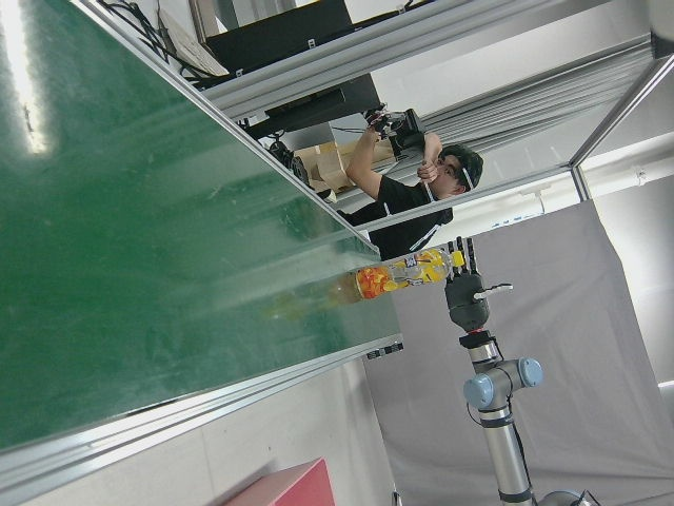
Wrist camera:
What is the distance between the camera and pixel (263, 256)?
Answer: Its depth is about 19.5in.
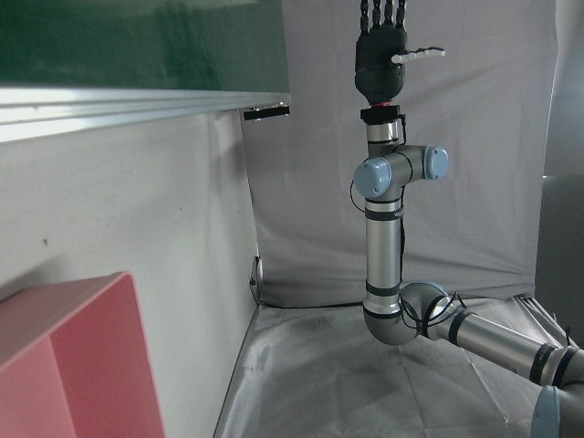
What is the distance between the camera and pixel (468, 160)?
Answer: Its depth is about 51.1in.
